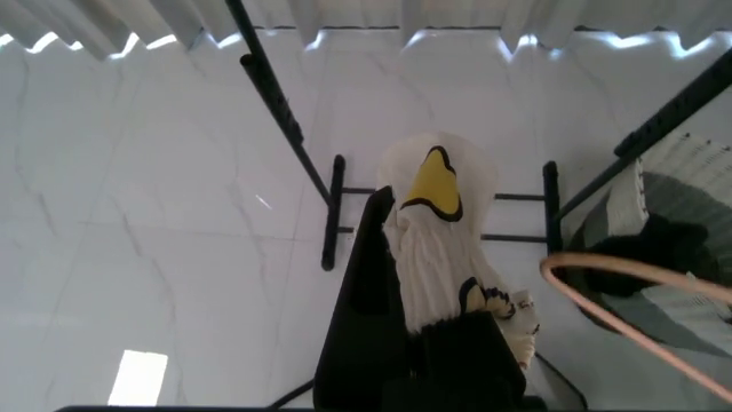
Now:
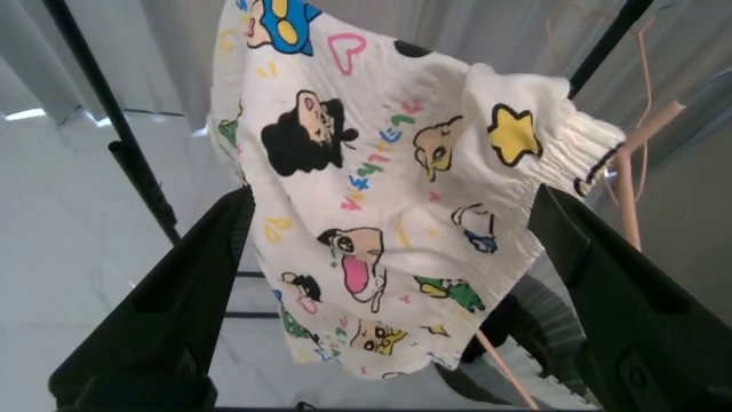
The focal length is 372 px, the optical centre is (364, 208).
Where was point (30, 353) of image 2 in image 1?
[194, 254]
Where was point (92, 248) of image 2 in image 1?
[228, 166]
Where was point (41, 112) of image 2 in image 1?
[173, 38]
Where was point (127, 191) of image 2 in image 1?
[251, 111]
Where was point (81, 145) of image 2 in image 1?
[208, 68]
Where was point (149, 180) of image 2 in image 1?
[278, 96]
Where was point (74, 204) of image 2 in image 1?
[209, 125]
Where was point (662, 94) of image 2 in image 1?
out of view
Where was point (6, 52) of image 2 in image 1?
out of view
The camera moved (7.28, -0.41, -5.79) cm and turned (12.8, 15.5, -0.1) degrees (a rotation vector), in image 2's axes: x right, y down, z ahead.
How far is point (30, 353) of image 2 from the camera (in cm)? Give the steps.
Same point in image 1: (194, 254)
Lens distortion: small
Corrected for the turn = (194, 254) rotated by (-12.8, -15.5, 0.1) degrees = (34, 361)
Disparity in y = 361 - 353 = 8 px, too small to triangulate
Estimated depth ≈ 104.3 cm
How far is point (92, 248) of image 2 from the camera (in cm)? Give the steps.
Same point in image 1: (228, 166)
Lens distortion: small
Corrected for the turn = (228, 166) rotated by (-12.8, -15.5, 0.1) degrees = (98, 250)
Disparity in x = 98 - 92 = 6 px, too small to triangulate
Estimated depth ≈ 122.4 cm
